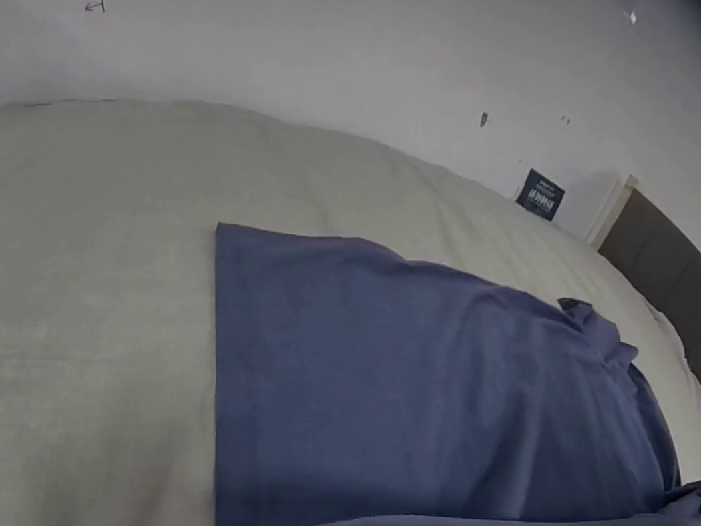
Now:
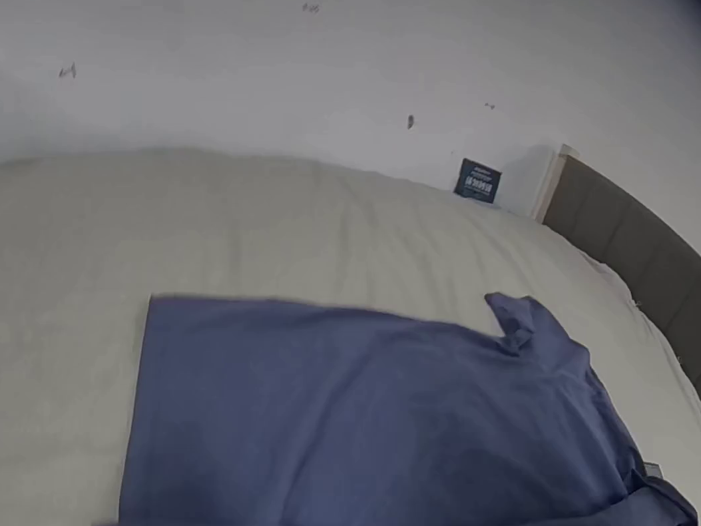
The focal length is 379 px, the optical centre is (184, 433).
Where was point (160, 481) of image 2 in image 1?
out of view
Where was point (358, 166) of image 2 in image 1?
[421, 157]
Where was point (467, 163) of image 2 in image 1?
[533, 175]
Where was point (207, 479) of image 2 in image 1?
out of view
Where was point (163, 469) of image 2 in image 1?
out of view
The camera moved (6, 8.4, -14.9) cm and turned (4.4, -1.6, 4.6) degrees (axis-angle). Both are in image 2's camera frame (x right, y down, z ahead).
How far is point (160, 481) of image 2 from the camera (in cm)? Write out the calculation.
In image 1: out of view, so can't triangulate
Depth by eye: about 27.0 cm
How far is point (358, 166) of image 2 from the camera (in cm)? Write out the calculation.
In image 1: (421, 157)
Lens distortion: too large to triangulate
Depth by eye: about 87.2 cm
